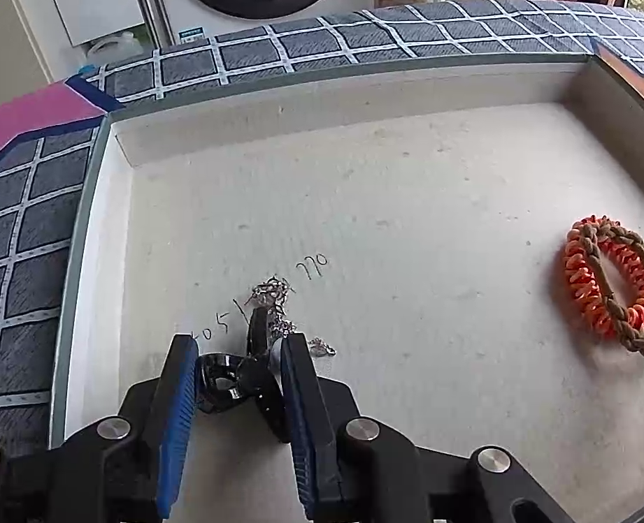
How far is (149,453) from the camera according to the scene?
0.067m

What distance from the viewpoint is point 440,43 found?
0.277 metres

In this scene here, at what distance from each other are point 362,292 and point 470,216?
0.062m

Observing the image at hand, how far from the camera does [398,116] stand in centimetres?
21.8

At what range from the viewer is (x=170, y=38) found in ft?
3.230

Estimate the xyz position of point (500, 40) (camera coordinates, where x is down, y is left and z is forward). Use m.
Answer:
(-0.165, -0.146, 0.285)

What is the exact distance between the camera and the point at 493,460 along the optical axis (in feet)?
0.224

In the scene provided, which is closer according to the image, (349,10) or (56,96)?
(56,96)

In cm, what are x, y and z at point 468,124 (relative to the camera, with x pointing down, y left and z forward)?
(-7.1, -8.2, 21.6)

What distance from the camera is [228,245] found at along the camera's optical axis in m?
0.173

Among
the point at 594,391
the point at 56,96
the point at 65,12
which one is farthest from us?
the point at 65,12

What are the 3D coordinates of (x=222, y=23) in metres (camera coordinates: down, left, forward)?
(-0.633, 0.244, 0.999)

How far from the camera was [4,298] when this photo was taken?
0.531ft

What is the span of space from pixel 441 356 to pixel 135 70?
0.884ft

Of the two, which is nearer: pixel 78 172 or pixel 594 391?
pixel 594 391

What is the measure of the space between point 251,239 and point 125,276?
55mm

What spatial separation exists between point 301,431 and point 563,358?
0.369ft

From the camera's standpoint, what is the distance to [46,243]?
180mm

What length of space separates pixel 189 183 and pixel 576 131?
0.221 m

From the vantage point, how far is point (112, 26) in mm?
910

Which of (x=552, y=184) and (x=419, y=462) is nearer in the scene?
(x=419, y=462)

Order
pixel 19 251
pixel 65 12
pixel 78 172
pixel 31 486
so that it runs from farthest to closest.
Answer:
1. pixel 65 12
2. pixel 78 172
3. pixel 19 251
4. pixel 31 486

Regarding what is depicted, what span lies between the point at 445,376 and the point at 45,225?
0.197 metres
